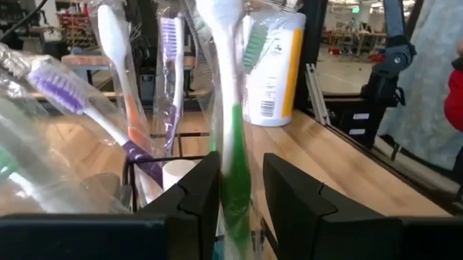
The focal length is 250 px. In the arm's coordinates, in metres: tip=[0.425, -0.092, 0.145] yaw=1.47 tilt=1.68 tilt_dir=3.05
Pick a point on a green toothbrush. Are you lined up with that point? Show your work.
Green toothbrush: pixel (231, 149)
Spot straight below the gripper: (242, 167)
Error right in the picture ≈ -0.006 m
Error up in the picture ≈ -0.007 m (measured parallel to the ground, though from here the point appears above the landing spot)
Picture right, in the arm's axes = (cos(yaw), sin(yaw)) = (cos(1.47), sin(1.47)) = (0.101, 0.995)
Picture up, in the arm's axes = (-sin(yaw), cos(yaw)) = (-0.995, 0.101)
Move = error right × picture right + error up × picture up = -0.006 × (0.101, 0.995) + (-0.007) × (-0.995, 0.101) = (0.006, -0.007) m
Goal = tip + move = (0.425, -0.092) + (0.006, -0.007) = (0.431, -0.099) m
Length of the move = √(0.006² + (-0.007)²) = 0.009 m
Lined up (within 0.02 m)? 0.009 < 0.02, so yes
